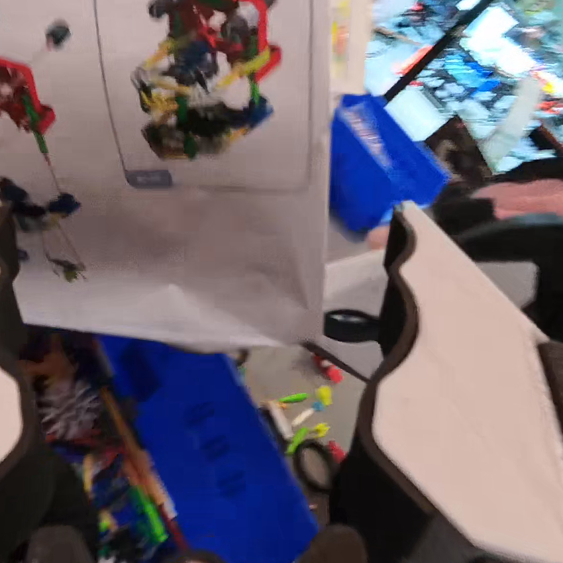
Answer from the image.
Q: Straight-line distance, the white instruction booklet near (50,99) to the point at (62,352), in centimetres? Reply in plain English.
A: Around 26.2 cm, point to point.
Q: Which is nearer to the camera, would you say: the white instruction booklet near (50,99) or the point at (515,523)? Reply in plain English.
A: It looks like the point at (515,523) is nearer.
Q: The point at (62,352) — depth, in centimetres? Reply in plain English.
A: Looks like 35.4 cm.
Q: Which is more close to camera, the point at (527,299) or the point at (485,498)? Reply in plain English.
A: The nearer one is the point at (485,498).
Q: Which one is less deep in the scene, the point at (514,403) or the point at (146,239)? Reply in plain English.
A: The point at (514,403) is closer to the camera.
